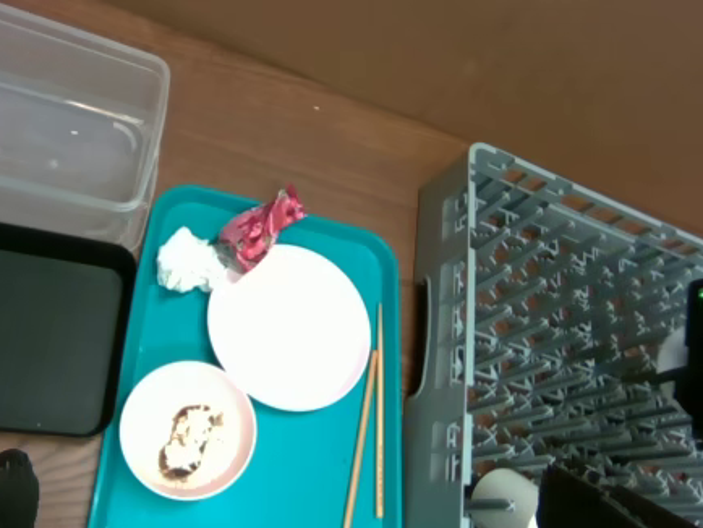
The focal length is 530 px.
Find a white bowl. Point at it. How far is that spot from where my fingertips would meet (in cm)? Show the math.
Where the fingertips would meet: pixel (284, 479), depth ≈ 9.5 cm
White bowl: pixel (185, 383), depth ≈ 49.1 cm
Forward = object depth − fingertip depth = 49.1 − 9.5 = 39.6 cm
Right of the fingertips ≈ -9.7 cm
Down from the fingertips ≈ 4.9 cm
Distance = √(forward² + right² + down²) = √(39.6² + (-9.7)² + 4.9²) = 41.1 cm
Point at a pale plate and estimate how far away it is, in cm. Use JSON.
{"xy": [290, 324], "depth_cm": 58.6}
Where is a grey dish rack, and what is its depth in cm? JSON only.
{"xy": [556, 272], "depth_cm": 72.8}
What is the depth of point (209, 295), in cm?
56.6
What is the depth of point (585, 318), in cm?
72.0
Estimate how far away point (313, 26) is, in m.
0.66
